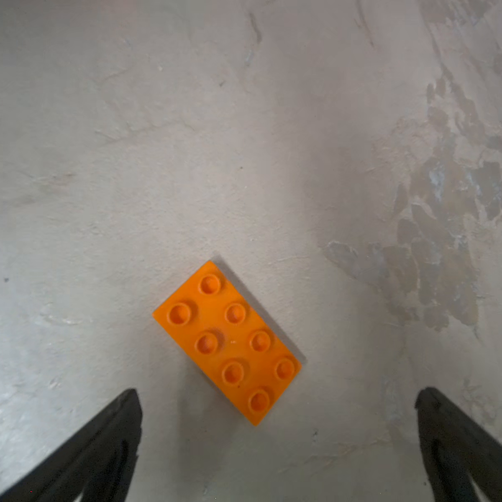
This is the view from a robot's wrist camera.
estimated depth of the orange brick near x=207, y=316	4.8 inches
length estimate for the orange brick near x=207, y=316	2.5 inches
